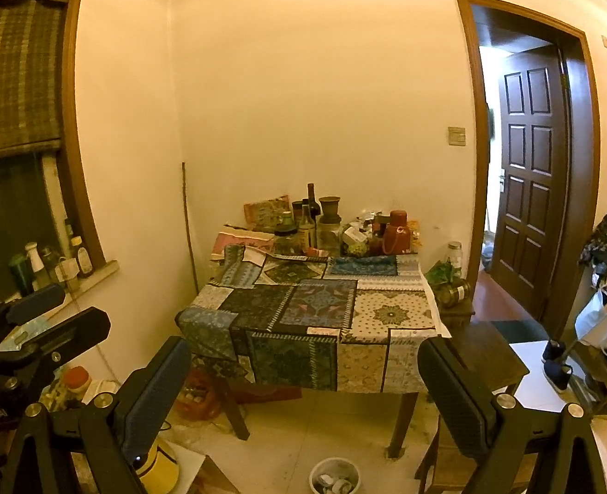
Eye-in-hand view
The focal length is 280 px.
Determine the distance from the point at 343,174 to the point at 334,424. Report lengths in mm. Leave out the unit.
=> 1134
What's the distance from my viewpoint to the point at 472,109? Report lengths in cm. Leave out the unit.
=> 99.8
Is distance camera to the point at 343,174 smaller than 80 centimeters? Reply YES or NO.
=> NO
